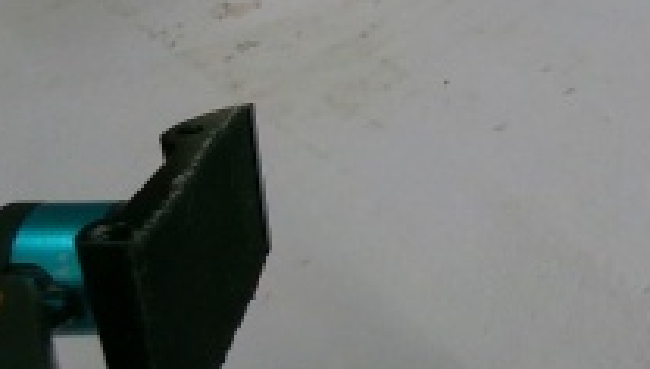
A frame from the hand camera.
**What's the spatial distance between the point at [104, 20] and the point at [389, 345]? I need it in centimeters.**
approx 20.3 cm

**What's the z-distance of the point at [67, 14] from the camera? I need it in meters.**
Close to 0.313 m.

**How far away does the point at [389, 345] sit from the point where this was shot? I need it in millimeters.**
I'd estimate 171 mm.

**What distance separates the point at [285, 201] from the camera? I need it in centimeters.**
Roughly 21.3 cm from the viewpoint.

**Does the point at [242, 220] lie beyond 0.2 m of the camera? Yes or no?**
No.

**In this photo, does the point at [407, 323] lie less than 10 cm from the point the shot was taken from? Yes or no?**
No.

